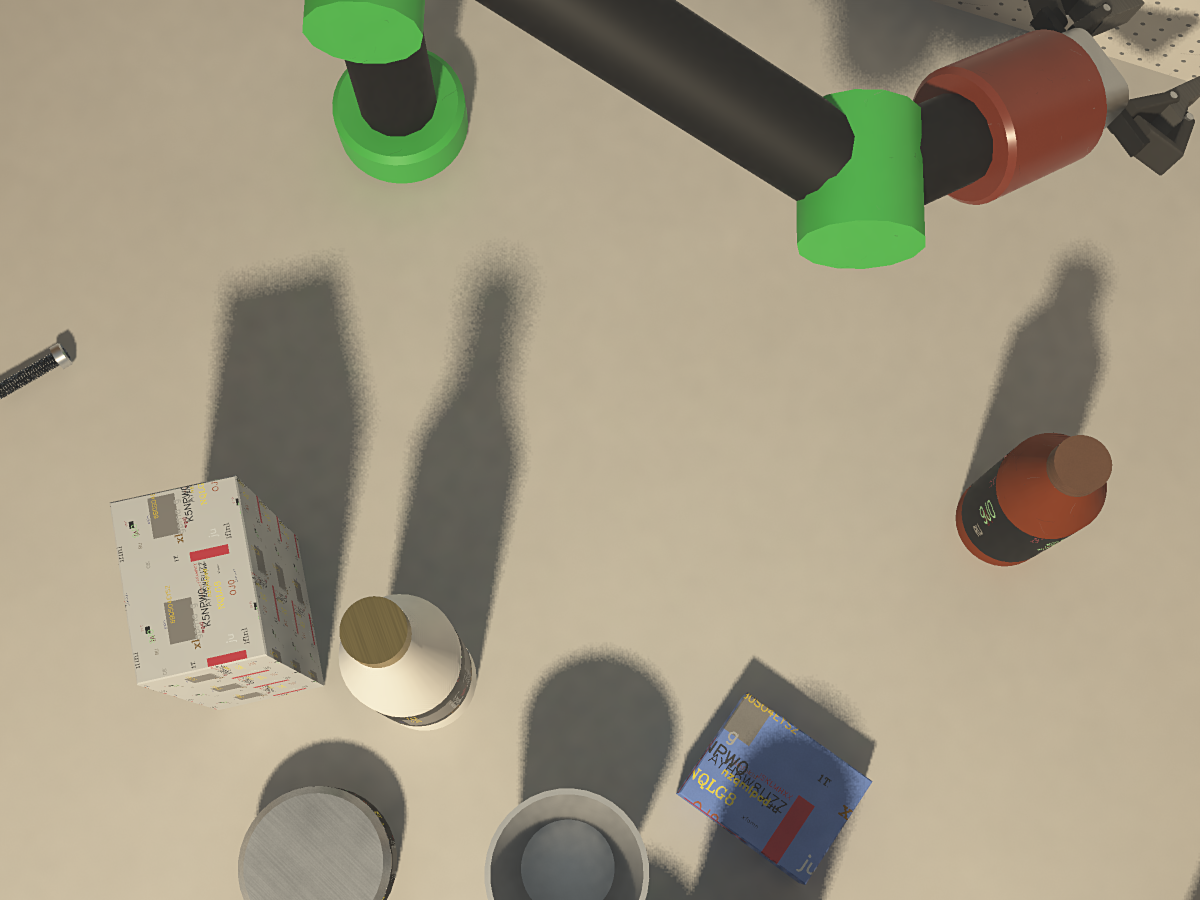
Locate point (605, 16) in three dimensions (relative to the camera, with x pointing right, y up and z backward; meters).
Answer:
(0.002, 0.197, -0.664)

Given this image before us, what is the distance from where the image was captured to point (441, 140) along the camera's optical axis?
915 millimetres

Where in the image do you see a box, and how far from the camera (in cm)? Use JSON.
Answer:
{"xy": [214, 596], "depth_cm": 71.0}

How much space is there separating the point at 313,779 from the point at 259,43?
480mm

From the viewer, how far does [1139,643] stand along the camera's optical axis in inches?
34.57

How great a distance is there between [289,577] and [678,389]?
265 mm

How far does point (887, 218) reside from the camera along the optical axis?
69.8 cm

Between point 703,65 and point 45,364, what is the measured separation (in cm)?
46.5

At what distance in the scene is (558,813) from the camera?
820mm

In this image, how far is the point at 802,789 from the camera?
827mm

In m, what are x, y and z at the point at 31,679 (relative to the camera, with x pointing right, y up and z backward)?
(-0.336, -0.136, -0.863)

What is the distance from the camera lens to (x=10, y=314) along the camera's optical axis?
91.8 cm

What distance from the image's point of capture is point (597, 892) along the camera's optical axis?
32.84 inches

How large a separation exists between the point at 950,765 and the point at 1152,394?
0.879 ft

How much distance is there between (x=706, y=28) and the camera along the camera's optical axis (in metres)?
0.685

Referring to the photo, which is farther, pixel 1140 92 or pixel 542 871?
pixel 1140 92

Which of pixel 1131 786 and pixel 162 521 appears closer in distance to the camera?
pixel 162 521

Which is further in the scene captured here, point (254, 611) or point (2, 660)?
point (2, 660)
